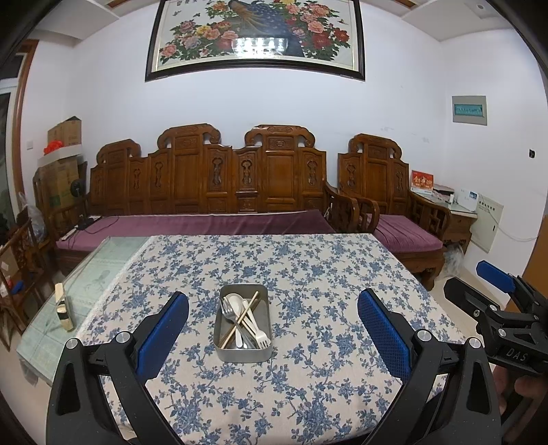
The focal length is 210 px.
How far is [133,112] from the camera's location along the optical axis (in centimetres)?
126.5

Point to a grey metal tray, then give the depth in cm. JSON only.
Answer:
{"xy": [260, 298], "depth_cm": 56.1}

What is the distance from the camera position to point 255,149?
1.462m

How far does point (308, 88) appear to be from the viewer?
1321 mm

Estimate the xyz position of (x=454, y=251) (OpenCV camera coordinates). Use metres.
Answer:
(1.622, 0.169, 1.370)

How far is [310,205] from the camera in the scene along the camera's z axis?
1.559 meters

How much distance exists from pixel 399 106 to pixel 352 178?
862 millimetres

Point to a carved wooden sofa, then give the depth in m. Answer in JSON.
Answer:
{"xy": [212, 192], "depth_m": 1.496}

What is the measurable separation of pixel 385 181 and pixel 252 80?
4.403 feet

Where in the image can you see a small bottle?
(63, 308)

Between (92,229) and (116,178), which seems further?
(116,178)

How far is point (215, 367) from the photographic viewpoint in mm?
362

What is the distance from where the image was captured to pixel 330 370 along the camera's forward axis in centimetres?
36.2

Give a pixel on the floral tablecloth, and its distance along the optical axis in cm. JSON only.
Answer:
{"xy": [308, 274], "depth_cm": 67.9}

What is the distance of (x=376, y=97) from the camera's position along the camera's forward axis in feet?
4.399

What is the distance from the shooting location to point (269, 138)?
1443mm

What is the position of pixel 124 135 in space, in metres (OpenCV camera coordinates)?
(-1.290, -0.840, 1.335)

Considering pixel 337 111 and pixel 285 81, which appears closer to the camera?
pixel 285 81

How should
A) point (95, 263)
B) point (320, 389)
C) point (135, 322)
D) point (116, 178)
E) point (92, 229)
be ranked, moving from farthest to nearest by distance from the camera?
point (116, 178), point (92, 229), point (95, 263), point (135, 322), point (320, 389)

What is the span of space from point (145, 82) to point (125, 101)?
9.36 inches

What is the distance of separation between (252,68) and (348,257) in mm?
1489

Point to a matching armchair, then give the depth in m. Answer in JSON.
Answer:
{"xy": [394, 205], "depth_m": 1.592}
